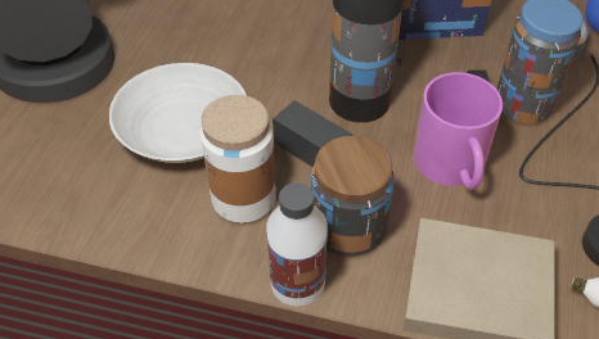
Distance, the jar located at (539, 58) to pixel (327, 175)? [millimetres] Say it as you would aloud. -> two hundred ninety-three millimetres
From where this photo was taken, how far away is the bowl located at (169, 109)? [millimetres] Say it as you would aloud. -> eight hundred eighty-five millimetres
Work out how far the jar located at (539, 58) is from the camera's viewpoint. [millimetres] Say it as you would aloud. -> seven hundred eighty-nine millimetres
